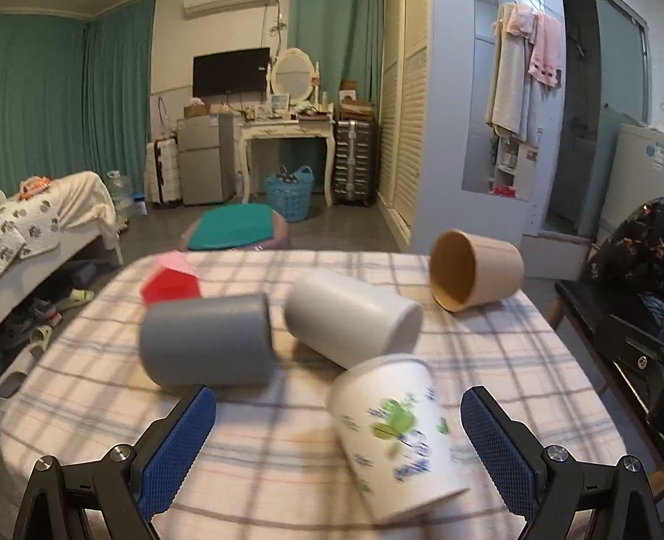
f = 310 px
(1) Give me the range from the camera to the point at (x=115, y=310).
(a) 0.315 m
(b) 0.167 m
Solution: (a)
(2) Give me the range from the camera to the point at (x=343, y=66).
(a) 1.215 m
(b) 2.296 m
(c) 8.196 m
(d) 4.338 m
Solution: (b)
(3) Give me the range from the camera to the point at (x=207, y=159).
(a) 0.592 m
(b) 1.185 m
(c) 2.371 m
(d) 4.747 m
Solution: (c)
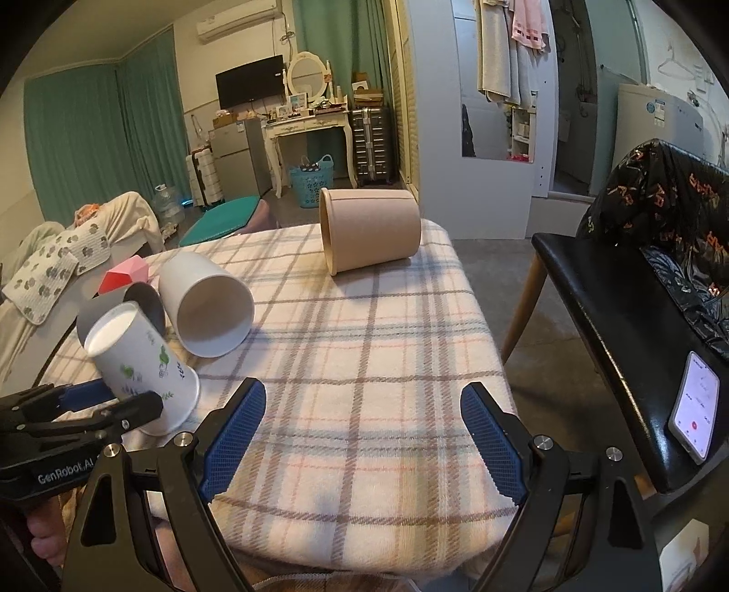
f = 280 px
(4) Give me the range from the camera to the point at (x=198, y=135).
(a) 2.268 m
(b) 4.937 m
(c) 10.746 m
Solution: (a)
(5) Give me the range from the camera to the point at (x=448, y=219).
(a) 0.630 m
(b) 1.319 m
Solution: (b)
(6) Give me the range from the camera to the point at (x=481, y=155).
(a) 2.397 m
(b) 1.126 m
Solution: (b)
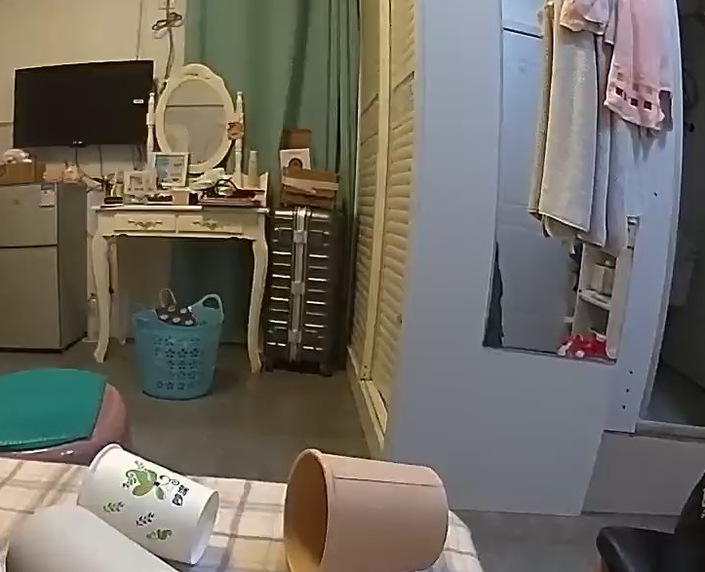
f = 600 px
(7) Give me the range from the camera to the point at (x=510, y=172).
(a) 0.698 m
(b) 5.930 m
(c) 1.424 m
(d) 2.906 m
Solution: (c)
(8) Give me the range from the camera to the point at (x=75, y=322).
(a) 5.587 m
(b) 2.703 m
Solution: (b)
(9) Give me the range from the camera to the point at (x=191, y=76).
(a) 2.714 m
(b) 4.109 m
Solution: (a)
